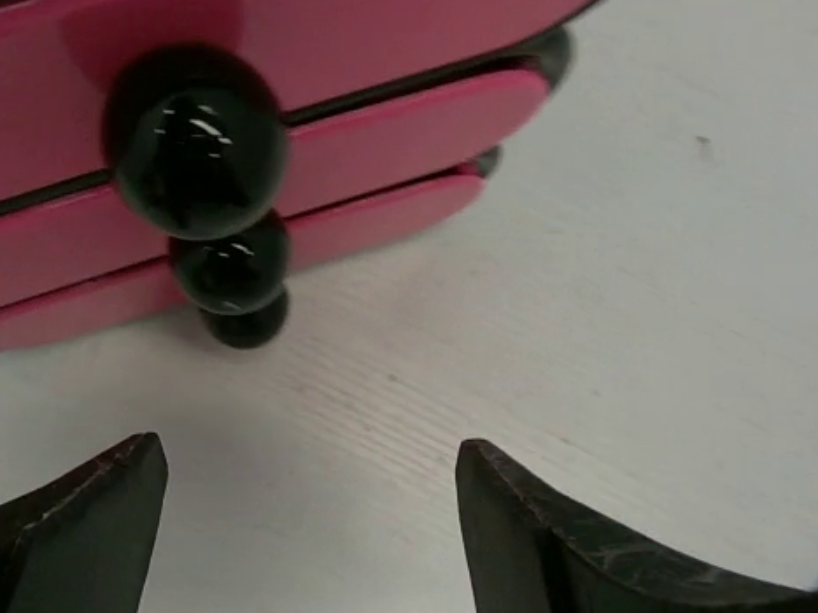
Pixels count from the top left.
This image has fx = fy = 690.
distance from camera to the drawers located at [309, 126]? Measure in inches. about 5.9 inches
